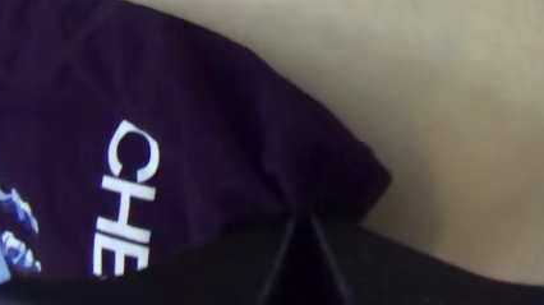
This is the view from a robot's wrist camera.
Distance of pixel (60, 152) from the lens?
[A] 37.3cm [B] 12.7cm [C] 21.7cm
C
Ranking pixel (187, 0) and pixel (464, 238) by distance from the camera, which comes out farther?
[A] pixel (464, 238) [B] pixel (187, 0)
B
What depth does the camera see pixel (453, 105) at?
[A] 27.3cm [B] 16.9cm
B
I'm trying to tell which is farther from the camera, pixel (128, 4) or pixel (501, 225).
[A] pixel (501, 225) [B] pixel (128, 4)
B
